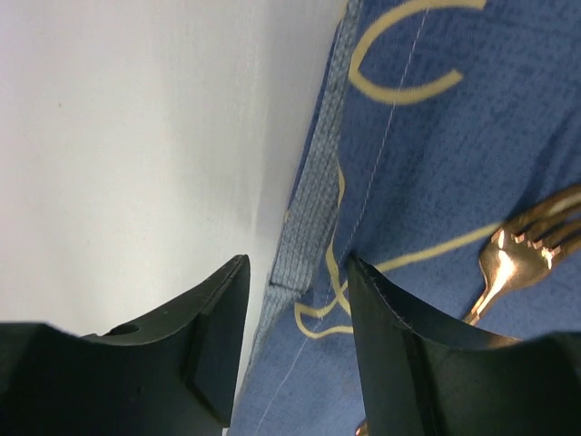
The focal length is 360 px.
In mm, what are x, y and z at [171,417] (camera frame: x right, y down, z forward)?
(-24, 38, 67)

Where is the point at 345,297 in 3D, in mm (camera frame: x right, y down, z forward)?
(23, 36, 163)

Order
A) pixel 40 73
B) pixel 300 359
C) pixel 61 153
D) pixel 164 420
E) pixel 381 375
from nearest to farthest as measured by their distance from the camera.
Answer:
pixel 164 420 → pixel 381 375 → pixel 40 73 → pixel 61 153 → pixel 300 359

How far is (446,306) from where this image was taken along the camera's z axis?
5.80 inches

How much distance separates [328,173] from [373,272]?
4.0cm

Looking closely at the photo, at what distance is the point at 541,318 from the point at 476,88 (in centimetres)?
9.4

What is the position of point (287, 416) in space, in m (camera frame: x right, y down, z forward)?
(-0.006, 0.139, 0.248)

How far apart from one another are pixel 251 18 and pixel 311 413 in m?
0.229

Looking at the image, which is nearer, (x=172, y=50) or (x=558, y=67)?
(x=558, y=67)

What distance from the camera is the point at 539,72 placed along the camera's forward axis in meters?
0.094

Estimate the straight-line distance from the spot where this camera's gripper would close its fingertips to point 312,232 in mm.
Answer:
15

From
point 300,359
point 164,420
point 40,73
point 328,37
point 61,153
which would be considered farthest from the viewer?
point 300,359

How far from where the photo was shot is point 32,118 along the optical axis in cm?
17.2

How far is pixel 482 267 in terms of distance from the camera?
0.435ft

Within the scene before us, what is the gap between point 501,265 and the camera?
0.129m

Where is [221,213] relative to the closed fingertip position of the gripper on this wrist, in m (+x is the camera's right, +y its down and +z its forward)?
(-0.035, -0.021, 0.015)

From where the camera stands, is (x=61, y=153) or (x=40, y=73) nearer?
(x=40, y=73)

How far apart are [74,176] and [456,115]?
18.3 centimetres

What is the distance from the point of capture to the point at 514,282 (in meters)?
0.131

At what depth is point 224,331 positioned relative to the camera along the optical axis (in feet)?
0.333

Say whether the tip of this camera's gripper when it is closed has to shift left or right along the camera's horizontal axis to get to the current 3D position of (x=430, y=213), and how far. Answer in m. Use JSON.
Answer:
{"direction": "right", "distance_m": 0.048}

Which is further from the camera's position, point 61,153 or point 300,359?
point 300,359

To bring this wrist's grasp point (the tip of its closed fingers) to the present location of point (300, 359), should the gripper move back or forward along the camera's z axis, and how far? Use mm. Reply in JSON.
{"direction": "forward", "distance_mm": 54}

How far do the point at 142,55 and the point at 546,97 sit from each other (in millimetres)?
136

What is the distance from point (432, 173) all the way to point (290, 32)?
0.065m

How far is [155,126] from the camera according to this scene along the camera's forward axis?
0.492 feet

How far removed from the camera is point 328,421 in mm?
232
